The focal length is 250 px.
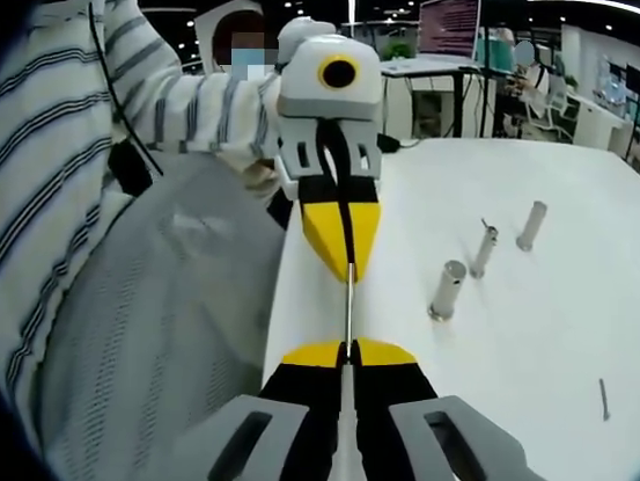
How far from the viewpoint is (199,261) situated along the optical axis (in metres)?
0.234

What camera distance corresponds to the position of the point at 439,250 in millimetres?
265

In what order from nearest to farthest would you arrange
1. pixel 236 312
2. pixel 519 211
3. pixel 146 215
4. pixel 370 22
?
pixel 146 215
pixel 236 312
pixel 519 211
pixel 370 22

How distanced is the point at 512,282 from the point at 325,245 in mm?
224

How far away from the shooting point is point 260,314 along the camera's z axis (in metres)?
0.265

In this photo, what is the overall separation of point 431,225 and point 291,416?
299 millimetres

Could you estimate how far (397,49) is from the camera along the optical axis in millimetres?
2200

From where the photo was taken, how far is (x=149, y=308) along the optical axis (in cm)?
17.8

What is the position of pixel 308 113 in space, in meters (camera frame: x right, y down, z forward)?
(-0.010, -0.097, 0.170)

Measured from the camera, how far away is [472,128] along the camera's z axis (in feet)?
5.284

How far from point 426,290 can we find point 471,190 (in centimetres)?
21.6

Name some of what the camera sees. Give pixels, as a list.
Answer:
- cotter pin (347, 311)

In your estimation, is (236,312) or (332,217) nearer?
(332,217)

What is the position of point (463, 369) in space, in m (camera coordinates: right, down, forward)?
(0.120, 0.113, 0.164)

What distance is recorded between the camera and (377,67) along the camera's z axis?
136 millimetres

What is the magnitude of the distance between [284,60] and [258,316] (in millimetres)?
254

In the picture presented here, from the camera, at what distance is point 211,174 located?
10.55 inches

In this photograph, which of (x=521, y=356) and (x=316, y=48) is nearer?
(x=316, y=48)
